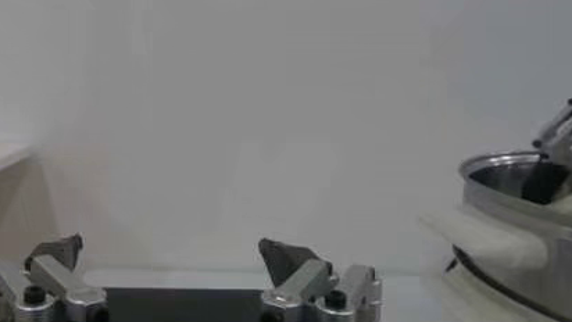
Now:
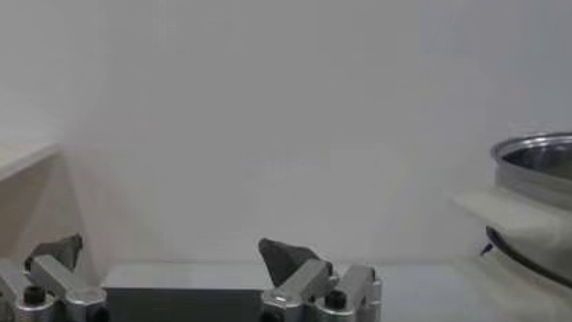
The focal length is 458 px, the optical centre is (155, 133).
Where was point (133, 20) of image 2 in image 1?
[114, 24]
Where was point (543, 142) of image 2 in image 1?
[509, 160]
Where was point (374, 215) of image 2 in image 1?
[346, 227]
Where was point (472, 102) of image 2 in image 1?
[444, 117]
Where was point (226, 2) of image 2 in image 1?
[208, 10]
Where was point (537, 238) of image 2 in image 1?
[502, 258]
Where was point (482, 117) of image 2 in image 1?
[453, 133]
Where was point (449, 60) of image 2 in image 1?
[423, 76]
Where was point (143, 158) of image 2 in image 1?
[120, 164]
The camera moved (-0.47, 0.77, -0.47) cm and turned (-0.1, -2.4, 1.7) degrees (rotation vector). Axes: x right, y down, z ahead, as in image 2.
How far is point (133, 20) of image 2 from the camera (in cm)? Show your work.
In image 1: (114, 24)
Lens distortion: small
With the camera's turn undone = (114, 24) rotated by (0.1, 2.4, -1.7) degrees = (130, 24)
Shift in y = 24 − 20 = 4 px, too small to triangulate
Estimated depth ≈ 66.8 cm
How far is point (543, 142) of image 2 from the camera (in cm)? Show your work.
In image 1: (509, 160)
Lens distortion: too large to triangulate
Estimated depth ≈ 43.9 cm
